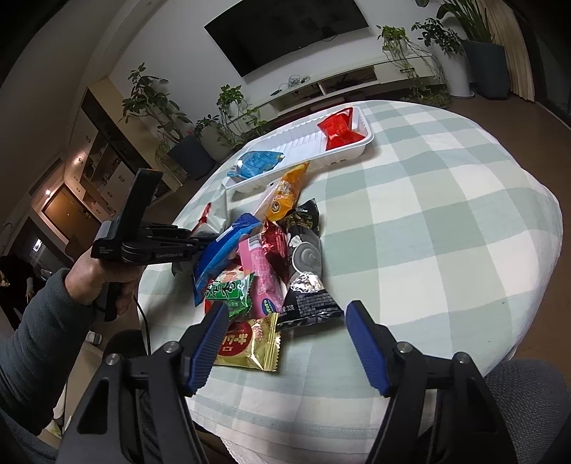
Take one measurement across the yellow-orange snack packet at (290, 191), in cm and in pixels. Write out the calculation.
Real size: about 3.0 cm
Edges: (277, 186), (298, 195)
Size in the image = sqrt((298 - 277)^2 + (195 - 186)^2) = 23 px
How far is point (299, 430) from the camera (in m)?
0.114
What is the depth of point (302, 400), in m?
0.131
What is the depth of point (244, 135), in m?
2.186
